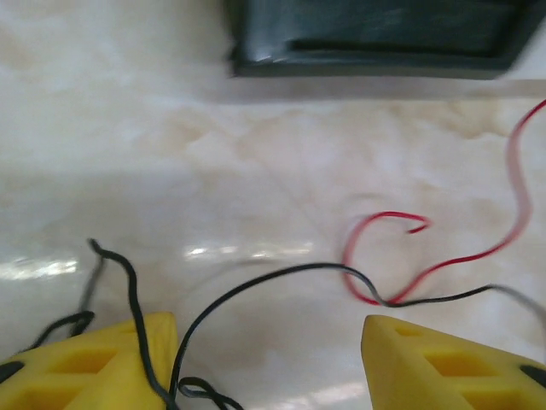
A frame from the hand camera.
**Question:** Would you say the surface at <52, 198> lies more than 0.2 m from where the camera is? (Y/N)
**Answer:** N

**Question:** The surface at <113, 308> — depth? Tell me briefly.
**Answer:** Maybe 0.103 m.

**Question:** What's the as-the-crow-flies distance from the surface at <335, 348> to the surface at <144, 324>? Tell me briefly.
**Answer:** About 0.077 m, straight-line.

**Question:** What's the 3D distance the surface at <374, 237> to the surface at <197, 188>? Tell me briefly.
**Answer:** That's roughly 0.076 m.

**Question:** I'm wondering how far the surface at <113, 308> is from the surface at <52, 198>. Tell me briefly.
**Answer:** It's about 0.038 m.

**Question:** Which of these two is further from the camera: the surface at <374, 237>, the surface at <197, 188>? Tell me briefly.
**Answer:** The surface at <374, 237> is more distant.

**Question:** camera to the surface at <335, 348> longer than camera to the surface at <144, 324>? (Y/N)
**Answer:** Y

